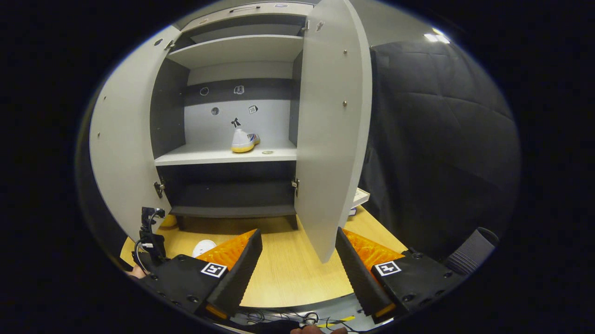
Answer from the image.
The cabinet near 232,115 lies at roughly 555 millimetres from the camera.
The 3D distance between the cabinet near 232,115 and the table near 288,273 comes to 690 millimetres.
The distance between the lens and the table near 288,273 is 319 millimetres.
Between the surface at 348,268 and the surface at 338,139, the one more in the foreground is the surface at 348,268.
